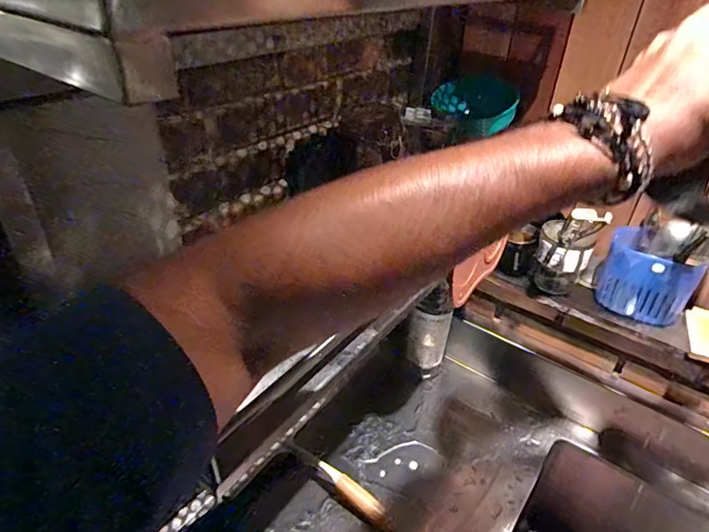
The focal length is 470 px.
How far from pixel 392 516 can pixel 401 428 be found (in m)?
0.156

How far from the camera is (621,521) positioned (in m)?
0.869

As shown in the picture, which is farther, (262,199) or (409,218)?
(262,199)

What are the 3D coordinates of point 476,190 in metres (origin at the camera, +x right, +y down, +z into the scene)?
(0.063, -0.040, 0.242)

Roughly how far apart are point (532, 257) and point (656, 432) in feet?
1.206

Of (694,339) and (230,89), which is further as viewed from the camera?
(694,339)

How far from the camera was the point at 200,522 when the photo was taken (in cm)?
71.3

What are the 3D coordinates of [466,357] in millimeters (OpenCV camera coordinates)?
(232, 188, 973)

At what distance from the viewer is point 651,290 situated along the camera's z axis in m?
0.724

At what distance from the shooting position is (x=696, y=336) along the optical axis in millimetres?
709

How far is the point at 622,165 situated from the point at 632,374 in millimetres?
691

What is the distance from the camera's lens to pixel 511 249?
2.732 feet

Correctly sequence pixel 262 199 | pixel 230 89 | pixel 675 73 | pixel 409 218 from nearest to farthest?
pixel 409 218 < pixel 675 73 < pixel 230 89 < pixel 262 199

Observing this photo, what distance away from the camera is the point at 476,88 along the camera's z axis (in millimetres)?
856

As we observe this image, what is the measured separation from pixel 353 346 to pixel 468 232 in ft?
0.813

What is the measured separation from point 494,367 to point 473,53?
0.603 m

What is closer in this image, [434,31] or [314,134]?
[314,134]

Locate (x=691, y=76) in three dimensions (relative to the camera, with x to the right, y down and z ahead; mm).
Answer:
(188, -106, 256)

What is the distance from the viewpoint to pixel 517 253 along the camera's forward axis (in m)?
0.833

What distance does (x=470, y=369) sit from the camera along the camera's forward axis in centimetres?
96.9

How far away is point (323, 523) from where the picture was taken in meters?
0.720

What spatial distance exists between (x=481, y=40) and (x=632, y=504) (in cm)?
87.3

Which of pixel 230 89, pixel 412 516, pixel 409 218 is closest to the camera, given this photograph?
pixel 409 218
